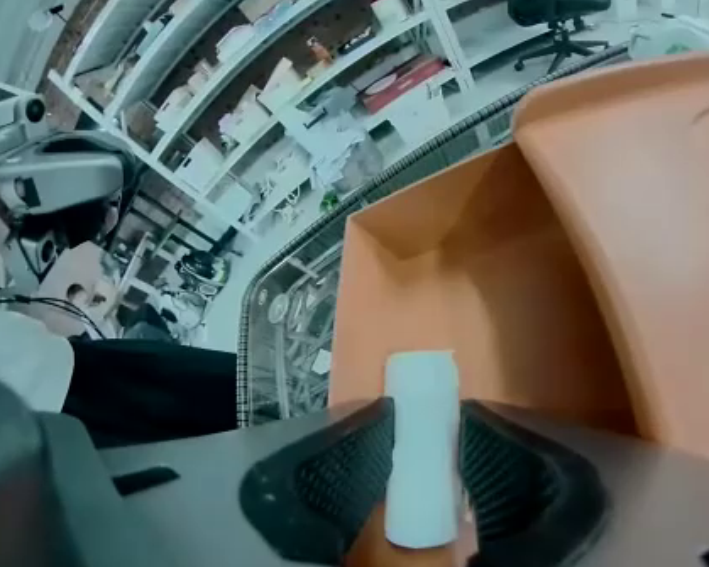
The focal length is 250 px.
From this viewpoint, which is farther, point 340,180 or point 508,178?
point 340,180

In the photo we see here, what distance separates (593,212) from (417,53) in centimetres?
253.2

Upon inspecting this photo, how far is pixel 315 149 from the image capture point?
5.309ft

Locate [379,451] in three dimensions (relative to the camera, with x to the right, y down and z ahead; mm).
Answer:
(7, 67, 93)

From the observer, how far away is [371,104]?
5.162ft

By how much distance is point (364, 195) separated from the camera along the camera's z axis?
25.9 cm

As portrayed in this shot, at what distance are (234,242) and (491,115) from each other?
265.4 centimetres

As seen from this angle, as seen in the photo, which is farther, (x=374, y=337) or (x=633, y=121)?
(x=374, y=337)

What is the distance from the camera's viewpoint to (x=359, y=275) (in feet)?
0.465

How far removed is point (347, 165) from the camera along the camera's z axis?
4.856 ft

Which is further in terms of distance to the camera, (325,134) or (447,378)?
(325,134)

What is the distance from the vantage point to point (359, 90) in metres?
1.829

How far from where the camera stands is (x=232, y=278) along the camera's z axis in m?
2.221

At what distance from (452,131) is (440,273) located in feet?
0.540

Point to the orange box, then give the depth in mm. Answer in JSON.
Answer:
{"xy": [471, 273], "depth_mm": 133}

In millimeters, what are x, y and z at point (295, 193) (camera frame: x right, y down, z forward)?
(-479, -689, 1971)

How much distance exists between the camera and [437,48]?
4.946 ft

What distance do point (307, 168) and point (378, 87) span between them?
78.2cm
